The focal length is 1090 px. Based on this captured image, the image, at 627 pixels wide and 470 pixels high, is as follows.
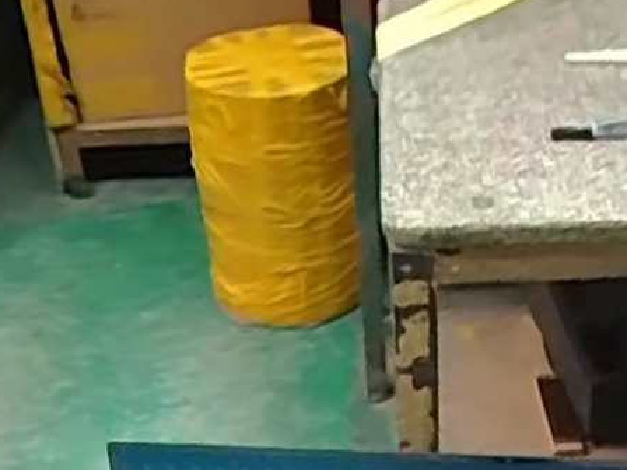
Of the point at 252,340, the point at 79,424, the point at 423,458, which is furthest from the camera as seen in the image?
the point at 252,340

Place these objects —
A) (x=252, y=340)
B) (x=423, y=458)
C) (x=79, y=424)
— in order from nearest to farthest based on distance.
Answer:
(x=423, y=458)
(x=79, y=424)
(x=252, y=340)

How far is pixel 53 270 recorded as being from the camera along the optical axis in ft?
5.265

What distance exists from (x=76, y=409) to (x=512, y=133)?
748 millimetres

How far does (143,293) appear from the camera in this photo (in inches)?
60.87

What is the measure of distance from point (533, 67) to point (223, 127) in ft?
1.721

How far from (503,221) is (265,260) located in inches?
28.27

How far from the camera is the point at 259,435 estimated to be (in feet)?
4.209

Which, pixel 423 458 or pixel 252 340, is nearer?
pixel 423 458

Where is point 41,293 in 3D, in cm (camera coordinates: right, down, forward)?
(-38.9, 8.3, 154.9)

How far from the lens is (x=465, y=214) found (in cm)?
69.5

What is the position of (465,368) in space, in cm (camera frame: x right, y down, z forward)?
(15.9, 14.1, 114.6)

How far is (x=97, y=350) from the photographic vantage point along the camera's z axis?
1453 millimetres

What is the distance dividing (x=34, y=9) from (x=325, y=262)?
641 millimetres

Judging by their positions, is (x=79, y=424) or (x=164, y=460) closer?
(x=164, y=460)

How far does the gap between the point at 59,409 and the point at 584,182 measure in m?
0.821

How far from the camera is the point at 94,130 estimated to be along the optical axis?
173.1 centimetres

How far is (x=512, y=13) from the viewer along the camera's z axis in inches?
38.68

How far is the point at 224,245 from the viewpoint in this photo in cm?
136.1

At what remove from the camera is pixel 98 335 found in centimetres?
148.9

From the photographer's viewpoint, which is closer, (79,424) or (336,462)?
(336,462)

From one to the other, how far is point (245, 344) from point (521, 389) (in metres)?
0.404

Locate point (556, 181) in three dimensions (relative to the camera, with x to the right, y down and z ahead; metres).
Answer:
(0.158, -0.034, 0.725)
